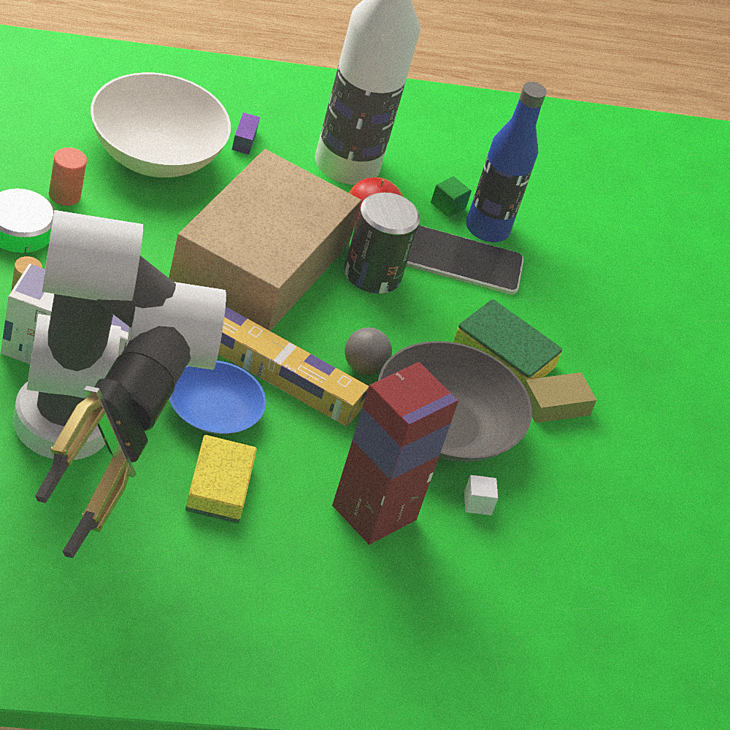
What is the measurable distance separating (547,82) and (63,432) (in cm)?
231.2

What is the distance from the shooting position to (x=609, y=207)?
3.020 metres

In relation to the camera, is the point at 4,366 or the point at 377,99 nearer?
the point at 4,366

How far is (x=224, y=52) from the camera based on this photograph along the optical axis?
4.167m

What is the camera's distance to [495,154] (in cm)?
283.3

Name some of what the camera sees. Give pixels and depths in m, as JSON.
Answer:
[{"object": "block", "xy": [560, 397], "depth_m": 2.707}, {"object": "can", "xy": [382, 243], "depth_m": 2.740}]

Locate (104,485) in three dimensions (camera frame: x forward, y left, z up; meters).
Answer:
(2.259, 0.260, -0.121)

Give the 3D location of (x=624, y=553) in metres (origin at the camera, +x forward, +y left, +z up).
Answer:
(2.590, -0.298, -0.216)

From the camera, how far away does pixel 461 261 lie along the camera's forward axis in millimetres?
2869

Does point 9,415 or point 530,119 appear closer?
point 9,415

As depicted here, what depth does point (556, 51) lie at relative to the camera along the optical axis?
438.9 cm

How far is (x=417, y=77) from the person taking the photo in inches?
166.87

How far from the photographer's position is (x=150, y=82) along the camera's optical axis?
9.586 ft

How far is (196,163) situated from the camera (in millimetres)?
2818

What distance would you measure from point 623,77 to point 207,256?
1.871 m

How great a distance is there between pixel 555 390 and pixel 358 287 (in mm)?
281

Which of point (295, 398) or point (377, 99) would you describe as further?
point (377, 99)

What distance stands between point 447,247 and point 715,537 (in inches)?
20.68
